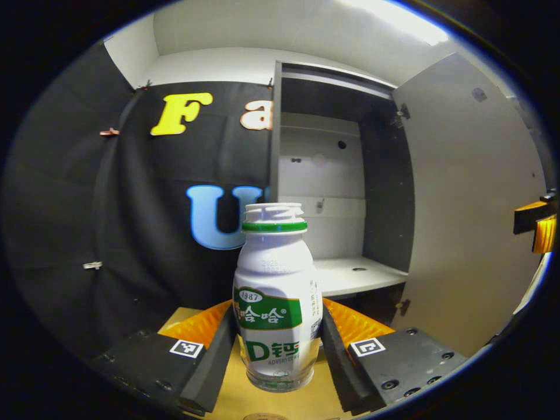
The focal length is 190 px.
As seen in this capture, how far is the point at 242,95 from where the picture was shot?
2.670 feet

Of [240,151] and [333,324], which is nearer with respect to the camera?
[333,324]

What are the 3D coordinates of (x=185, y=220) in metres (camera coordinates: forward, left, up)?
(0.696, 0.389, -0.050)

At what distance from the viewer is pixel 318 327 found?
0.10 metres

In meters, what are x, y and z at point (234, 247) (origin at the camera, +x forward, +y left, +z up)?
(0.733, 0.187, -0.172)

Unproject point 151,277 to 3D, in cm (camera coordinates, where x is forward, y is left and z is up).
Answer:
(64.1, 57.2, -34.2)

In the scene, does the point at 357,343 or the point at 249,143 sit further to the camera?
the point at 249,143

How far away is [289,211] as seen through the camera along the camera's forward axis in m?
0.11

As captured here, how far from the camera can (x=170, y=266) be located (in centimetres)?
67.1

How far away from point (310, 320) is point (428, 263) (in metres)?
0.40

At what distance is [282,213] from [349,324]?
0.09 meters

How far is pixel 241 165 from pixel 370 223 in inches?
22.77

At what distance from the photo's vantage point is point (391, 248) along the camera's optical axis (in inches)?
19.23

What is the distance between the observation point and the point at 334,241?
65.1cm

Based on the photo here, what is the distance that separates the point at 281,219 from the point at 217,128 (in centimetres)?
83.8

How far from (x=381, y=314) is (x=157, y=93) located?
1.53 meters

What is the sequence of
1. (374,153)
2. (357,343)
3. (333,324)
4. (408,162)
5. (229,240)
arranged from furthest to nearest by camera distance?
(229,240)
(374,153)
(408,162)
(333,324)
(357,343)

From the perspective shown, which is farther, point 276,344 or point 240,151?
point 240,151

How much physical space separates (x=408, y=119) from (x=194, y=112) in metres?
0.89

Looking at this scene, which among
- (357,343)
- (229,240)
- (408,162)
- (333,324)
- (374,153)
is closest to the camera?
(357,343)

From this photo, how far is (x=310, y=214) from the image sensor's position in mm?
642

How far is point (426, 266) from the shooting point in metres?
0.32

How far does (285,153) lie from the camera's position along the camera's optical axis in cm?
63.9
